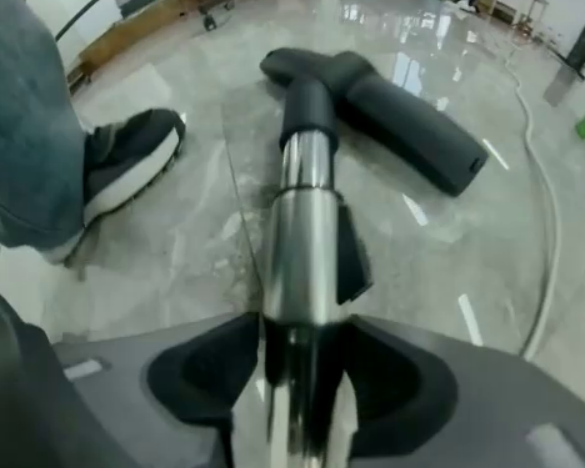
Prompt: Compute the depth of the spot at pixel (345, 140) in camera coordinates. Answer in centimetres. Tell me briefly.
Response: I'd estimate 15 centimeters.

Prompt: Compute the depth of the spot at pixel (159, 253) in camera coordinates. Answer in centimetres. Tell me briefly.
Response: I'd estimate 14 centimeters.

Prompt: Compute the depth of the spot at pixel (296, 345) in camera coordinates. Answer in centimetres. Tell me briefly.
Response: I'd estimate 9 centimeters.

